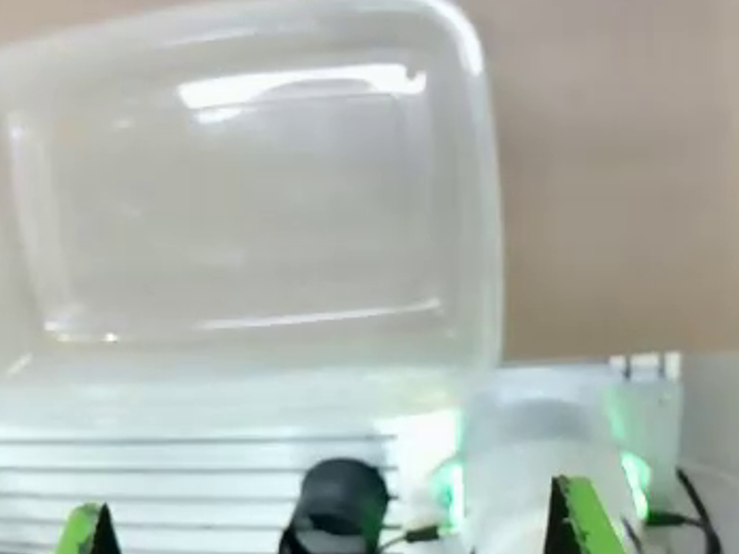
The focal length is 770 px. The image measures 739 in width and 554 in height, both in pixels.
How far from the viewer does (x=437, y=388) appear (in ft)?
1.279

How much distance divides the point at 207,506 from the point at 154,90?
0.400 metres

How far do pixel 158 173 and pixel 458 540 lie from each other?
357mm

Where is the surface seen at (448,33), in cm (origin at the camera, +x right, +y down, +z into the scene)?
(3.7, -11.3, 34.6)

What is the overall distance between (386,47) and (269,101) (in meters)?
0.077

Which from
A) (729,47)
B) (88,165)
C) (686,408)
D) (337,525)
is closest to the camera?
(729,47)

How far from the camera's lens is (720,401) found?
4.482ft

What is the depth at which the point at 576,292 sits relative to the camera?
463 mm

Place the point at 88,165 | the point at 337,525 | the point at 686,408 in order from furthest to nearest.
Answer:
the point at 686,408 > the point at 337,525 > the point at 88,165

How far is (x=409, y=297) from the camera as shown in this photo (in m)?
0.474

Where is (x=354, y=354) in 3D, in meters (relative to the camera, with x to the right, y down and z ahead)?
(-0.009, 0.049, 0.485)

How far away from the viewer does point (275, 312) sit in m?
0.484

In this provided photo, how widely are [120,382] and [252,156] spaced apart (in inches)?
6.24

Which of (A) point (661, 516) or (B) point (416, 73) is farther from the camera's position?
(A) point (661, 516)

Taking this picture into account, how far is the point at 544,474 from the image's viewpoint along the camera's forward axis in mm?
525

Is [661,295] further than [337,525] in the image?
No

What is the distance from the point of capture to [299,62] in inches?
17.64

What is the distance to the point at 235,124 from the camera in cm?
46.0

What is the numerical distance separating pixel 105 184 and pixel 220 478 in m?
0.318

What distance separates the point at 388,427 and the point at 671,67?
37.1 cm

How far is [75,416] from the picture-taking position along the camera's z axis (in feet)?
1.368

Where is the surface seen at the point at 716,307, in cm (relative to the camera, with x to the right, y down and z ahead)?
(22.0, 1.7, 45.6)
